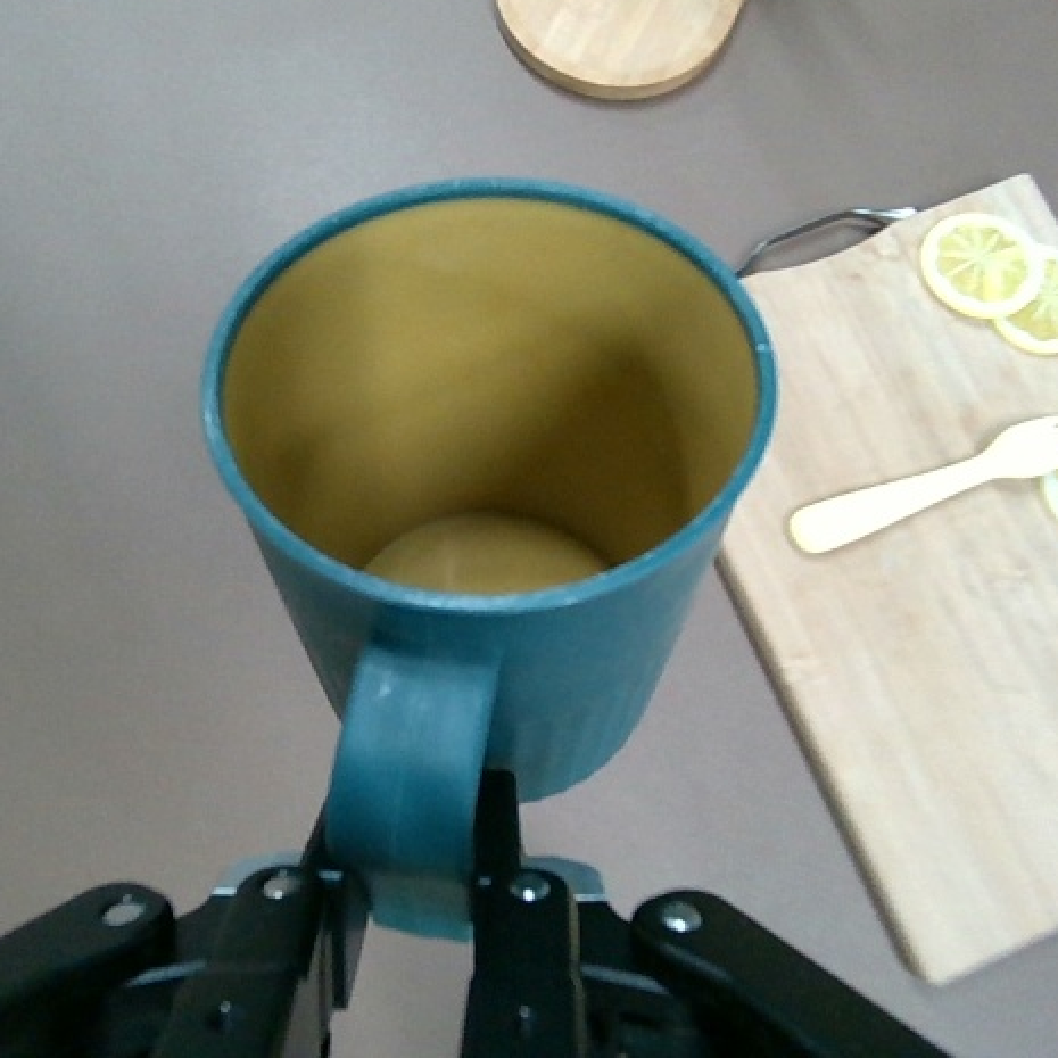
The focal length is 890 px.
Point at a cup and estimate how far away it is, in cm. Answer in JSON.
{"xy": [490, 392], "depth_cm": 17.9}
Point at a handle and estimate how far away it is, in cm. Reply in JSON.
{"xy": [415, 722], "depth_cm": 11.2}
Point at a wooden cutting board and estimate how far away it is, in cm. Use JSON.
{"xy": [986, 672], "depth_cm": 40.3}
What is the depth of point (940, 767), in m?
0.395
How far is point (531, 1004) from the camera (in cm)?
8.8
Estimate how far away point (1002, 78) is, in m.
0.491
